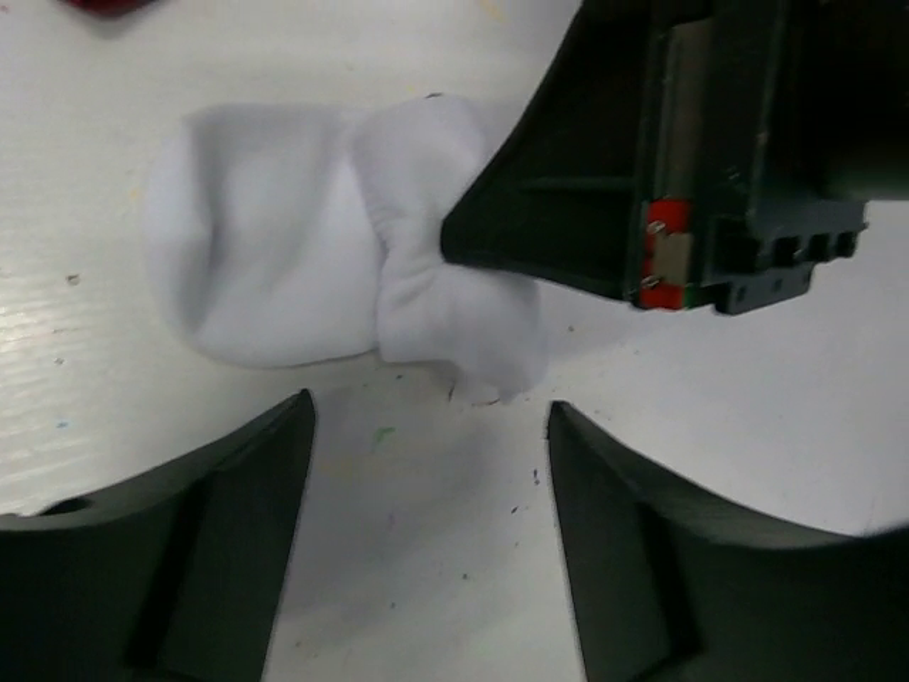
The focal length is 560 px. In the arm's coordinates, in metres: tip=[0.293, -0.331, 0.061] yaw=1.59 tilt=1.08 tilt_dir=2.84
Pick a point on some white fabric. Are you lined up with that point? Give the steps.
White fabric: at (294, 216)
Going straight down, the gripper lands at: (363, 409)
Offset right in the picture ~ -0.028 m
Offset up in the picture ~ 0.063 m
Picture right, in the arm's axes = (cos(yaw), sin(yaw)) = (cos(1.59), sin(1.59)) = (-0.019, 1.000)
Picture up, in the arm's axes = (-sin(yaw), cos(yaw)) = (-1.000, -0.019)
Move = offset right * picture right + offset up * picture up = -0.028 * (-0.019, 1.000) + 0.063 * (-1.000, -0.019) = (-0.062, -0.029) m
Goal = tip + move = (0.293, -0.331) + (-0.062, -0.029) = (0.231, -0.360) m
Distance to move = sqrt((-0.062)**2 + (-0.029)**2) = 0.068 m
Lined up (within 0.02 m)? 0.068 >= 0.02, so no
